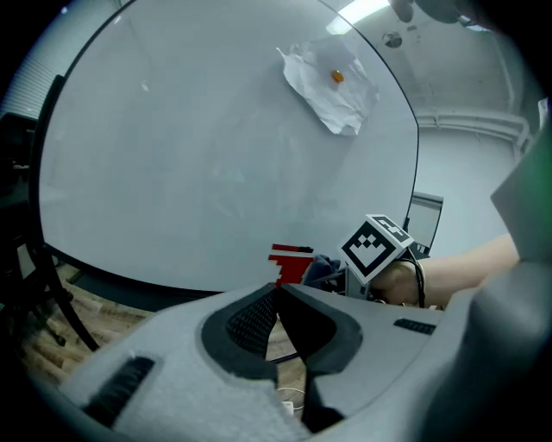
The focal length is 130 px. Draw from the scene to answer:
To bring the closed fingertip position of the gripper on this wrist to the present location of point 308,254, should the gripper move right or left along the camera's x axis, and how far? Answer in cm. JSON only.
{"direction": "right", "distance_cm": 5.8}

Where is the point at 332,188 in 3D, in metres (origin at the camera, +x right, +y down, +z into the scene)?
(0.110, -0.064, 0.240)

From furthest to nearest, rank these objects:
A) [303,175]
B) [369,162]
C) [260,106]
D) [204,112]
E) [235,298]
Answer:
[369,162], [303,175], [260,106], [204,112], [235,298]

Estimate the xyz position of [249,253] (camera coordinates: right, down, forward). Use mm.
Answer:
(-44, 53, 206)

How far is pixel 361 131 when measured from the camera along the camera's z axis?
0.235m

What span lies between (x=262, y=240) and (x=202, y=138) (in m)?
0.171

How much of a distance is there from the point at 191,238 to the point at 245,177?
4.56 inches

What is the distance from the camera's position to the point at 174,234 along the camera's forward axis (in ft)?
0.500

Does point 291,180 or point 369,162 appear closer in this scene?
point 291,180

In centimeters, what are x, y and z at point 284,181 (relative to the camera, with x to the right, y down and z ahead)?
(1.2, -6.2, 19.7)

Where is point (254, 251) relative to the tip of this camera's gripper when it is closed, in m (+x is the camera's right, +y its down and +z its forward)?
(-0.045, -0.003, 0.099)

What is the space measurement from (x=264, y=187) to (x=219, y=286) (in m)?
0.181

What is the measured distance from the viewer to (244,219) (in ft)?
0.618

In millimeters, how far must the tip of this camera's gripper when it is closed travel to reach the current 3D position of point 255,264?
118

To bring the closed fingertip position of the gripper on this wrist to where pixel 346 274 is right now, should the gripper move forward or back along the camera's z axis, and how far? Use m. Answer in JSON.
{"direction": "forward", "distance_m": 0.055}

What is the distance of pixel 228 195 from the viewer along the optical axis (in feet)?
0.557

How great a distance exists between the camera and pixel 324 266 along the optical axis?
0.218m

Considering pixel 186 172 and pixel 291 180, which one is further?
pixel 291 180

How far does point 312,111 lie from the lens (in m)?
0.180

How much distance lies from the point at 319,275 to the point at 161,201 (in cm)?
27.2

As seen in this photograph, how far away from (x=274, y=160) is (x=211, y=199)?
106 millimetres

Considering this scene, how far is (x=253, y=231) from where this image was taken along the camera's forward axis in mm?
199

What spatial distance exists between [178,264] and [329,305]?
0.671 ft

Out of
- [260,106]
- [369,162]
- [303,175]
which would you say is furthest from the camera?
[369,162]

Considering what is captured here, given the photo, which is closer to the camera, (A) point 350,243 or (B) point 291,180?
(A) point 350,243

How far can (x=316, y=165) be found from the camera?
212mm

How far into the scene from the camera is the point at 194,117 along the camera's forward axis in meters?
0.123
